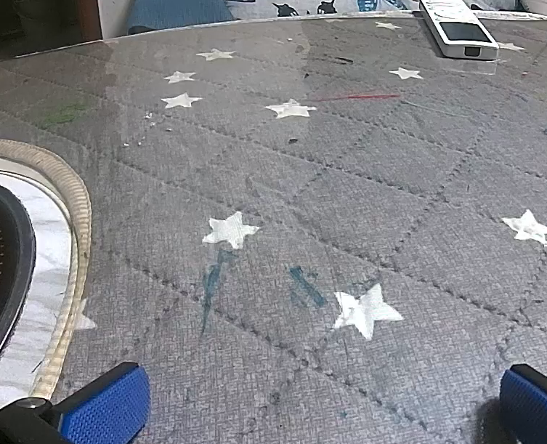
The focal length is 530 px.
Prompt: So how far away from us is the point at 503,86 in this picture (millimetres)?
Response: 337 millimetres

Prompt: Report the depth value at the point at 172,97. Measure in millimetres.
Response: 333 millimetres

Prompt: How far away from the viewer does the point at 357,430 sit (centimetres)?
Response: 13.9 centimetres

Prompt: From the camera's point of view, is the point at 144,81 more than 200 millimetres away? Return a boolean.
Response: true

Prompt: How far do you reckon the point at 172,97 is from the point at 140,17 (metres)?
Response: 0.891 metres

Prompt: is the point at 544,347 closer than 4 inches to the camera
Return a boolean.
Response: false

